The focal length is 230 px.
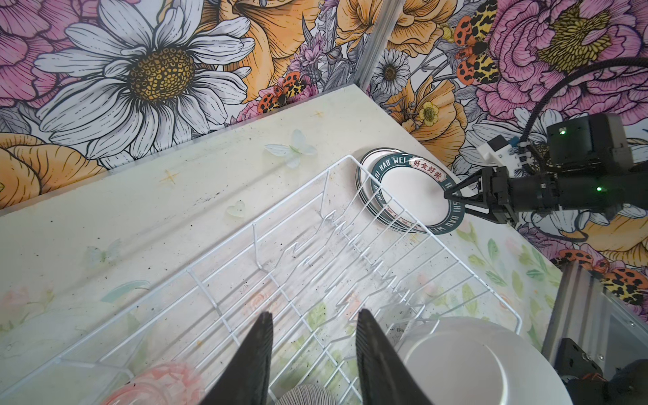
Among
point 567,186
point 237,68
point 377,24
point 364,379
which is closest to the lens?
point 364,379

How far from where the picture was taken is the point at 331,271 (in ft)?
1.308

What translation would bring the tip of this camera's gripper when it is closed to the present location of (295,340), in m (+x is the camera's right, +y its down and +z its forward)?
(-0.029, 0.149, 0.240)

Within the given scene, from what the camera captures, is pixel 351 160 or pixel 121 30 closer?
pixel 121 30

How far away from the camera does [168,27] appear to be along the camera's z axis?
330 millimetres

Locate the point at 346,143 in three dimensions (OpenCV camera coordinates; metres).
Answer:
(0.076, -0.122, 0.573)

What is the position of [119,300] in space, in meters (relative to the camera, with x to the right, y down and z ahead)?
(-0.267, 0.135, 0.311)

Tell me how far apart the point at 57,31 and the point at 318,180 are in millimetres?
409

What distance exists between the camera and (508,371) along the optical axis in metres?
0.240

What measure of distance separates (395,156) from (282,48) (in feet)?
1.091

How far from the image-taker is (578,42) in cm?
41.1

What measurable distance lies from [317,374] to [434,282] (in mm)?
264

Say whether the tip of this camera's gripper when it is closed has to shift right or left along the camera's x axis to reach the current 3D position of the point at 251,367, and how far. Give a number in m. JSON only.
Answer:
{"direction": "left", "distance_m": 0.018}

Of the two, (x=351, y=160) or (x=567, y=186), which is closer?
(x=567, y=186)

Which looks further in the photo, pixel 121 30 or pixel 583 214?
pixel 583 214

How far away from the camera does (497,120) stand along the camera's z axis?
1.791 feet

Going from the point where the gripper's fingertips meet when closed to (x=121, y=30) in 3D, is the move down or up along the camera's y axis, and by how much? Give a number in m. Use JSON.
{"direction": "up", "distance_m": 0.253}

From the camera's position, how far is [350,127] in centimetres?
60.9

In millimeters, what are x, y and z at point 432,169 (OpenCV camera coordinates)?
(273, -56, 534)

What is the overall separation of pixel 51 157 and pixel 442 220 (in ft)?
2.253

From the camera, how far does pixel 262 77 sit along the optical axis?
1.657 ft

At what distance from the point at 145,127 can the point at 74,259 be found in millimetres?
220

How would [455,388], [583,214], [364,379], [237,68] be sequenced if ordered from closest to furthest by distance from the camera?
1. [364,379]
2. [455,388]
3. [237,68]
4. [583,214]

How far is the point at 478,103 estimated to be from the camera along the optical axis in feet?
1.843

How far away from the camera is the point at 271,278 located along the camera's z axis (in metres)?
0.368

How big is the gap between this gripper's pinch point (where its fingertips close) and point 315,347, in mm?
289

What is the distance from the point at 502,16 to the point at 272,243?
2.060ft
